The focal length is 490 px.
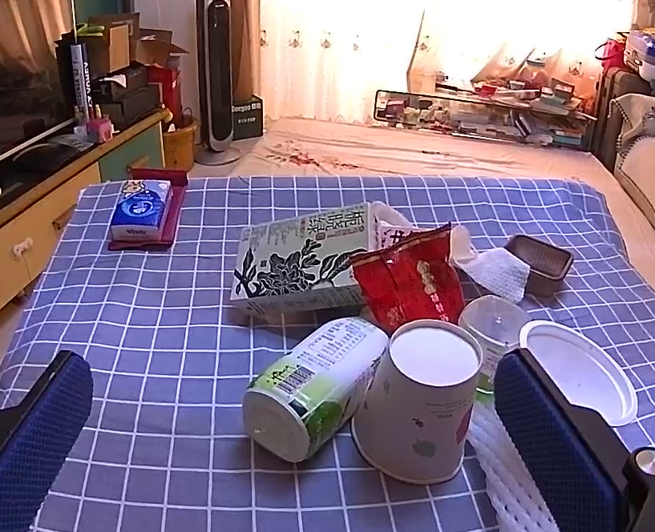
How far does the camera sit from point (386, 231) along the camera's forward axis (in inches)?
15.90

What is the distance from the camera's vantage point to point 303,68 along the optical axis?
282.9 cm

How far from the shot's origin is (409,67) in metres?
2.756

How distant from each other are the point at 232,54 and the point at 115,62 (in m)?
0.794

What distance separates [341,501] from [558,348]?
6.75 inches

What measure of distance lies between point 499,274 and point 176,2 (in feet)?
8.050

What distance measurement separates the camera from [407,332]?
11.41 inches

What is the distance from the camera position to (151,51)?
2.106 m

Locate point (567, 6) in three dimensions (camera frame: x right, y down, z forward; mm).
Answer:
(1457, -1478, 2372)

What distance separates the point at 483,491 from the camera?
284 mm

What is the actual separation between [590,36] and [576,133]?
65.7 centimetres

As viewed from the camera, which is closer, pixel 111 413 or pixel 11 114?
pixel 111 413

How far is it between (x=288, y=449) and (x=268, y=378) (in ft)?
0.153

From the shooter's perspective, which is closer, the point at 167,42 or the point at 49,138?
the point at 49,138

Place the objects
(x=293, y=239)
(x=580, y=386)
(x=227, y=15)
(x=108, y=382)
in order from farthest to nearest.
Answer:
(x=227, y=15), (x=293, y=239), (x=108, y=382), (x=580, y=386)

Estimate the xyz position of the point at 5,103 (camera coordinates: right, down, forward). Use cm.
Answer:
(-120.8, -59.3, 149.4)

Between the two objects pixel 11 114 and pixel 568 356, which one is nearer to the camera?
pixel 568 356

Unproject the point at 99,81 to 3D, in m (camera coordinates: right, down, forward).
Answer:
(-0.963, -0.777, 1.832)

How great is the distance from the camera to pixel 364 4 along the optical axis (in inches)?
101.82

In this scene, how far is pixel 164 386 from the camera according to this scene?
34.5 cm

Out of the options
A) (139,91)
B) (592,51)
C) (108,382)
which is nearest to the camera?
(108,382)

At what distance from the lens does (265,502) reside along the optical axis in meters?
0.273

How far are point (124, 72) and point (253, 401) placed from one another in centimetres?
211.1
